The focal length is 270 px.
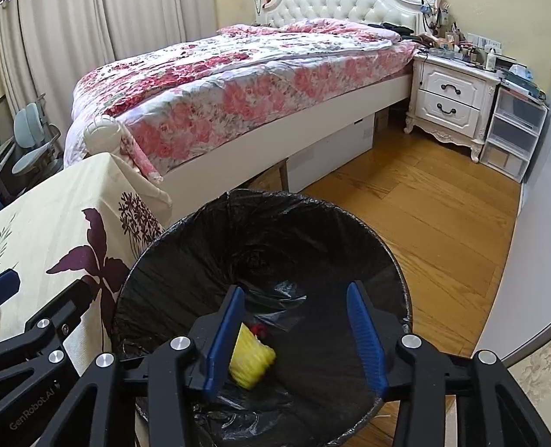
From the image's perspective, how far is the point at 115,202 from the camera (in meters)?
0.280

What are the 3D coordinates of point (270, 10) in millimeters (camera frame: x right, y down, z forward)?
(-93, -2171, 2089)

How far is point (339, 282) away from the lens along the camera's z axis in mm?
271

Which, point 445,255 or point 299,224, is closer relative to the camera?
point 299,224

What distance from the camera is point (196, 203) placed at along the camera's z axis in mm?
793

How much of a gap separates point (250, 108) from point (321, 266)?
0.604 m

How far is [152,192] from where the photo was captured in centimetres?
44.2

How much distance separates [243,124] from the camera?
76.0 cm

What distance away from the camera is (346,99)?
3.352 feet

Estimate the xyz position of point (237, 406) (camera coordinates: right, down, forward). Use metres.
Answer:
(-0.037, 0.161, 0.195)

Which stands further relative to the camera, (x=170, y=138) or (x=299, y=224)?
(x=170, y=138)

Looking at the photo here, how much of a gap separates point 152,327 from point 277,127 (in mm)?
767

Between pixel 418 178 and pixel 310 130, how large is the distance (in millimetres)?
633

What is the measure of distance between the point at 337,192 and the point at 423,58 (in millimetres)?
977

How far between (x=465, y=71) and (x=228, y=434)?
1.662 m

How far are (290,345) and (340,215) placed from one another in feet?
0.471

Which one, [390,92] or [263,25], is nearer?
[390,92]

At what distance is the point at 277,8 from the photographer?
2.017 m

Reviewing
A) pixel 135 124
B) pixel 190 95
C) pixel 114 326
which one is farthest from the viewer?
pixel 190 95

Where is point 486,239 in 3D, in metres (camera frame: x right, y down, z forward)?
(0.877, 0.067, 0.858)

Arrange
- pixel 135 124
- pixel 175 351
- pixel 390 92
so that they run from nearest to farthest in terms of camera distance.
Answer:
1. pixel 175 351
2. pixel 135 124
3. pixel 390 92

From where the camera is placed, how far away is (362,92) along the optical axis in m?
1.067

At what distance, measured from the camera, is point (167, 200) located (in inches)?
19.50
